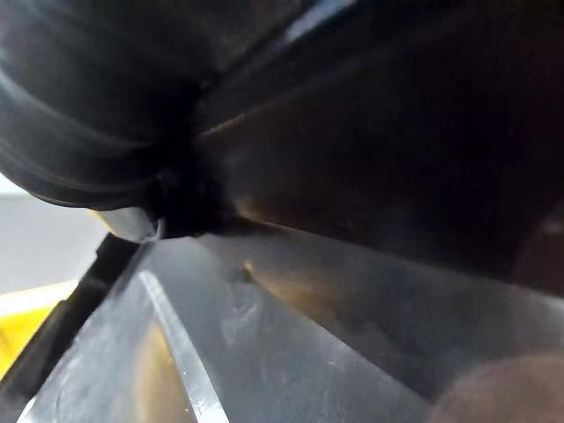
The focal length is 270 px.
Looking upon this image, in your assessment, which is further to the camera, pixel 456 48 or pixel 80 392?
pixel 80 392

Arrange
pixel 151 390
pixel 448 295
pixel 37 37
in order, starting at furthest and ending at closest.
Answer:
pixel 151 390 → pixel 448 295 → pixel 37 37

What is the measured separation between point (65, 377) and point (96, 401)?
40mm

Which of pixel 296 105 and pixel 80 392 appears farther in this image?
pixel 80 392

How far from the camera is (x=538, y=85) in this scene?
0.038 metres

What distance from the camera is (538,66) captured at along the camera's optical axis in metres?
0.037

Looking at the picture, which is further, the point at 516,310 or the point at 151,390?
the point at 151,390

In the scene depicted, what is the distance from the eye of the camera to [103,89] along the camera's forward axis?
0.037 m

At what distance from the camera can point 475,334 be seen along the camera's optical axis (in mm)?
49

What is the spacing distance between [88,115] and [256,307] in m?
0.061

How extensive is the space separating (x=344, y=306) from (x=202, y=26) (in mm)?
60

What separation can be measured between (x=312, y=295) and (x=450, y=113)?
0.048m

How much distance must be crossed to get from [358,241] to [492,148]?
0.029 meters

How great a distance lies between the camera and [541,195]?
0.142 feet

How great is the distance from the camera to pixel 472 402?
0.046 metres

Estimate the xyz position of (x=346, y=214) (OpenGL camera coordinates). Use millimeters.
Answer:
(16, 2, -59)

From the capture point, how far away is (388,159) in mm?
51

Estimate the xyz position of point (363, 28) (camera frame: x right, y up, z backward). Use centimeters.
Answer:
(1.4, 3.0, -4.1)

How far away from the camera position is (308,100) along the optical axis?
5.1cm

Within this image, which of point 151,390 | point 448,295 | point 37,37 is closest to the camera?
point 37,37

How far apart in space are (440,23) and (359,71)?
0.012 m

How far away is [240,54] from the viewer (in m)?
0.043

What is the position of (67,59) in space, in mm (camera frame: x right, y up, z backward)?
(-27, 21, -34)
